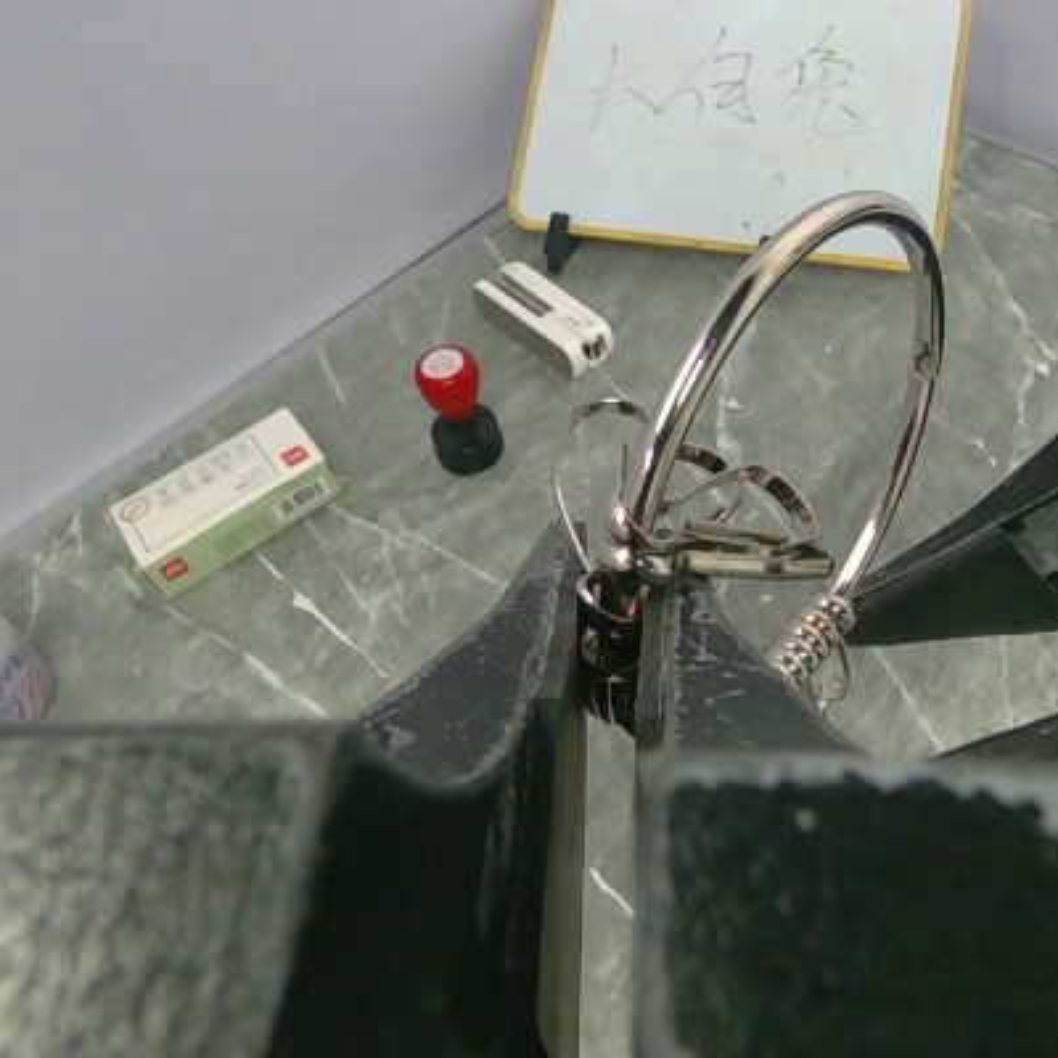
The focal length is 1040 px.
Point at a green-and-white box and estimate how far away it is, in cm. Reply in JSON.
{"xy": [265, 477], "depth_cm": 57.6}
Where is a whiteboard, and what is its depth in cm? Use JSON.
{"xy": [707, 99], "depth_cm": 72.1}
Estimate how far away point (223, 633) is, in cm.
55.3
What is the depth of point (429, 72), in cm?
70.7
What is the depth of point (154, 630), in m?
0.557
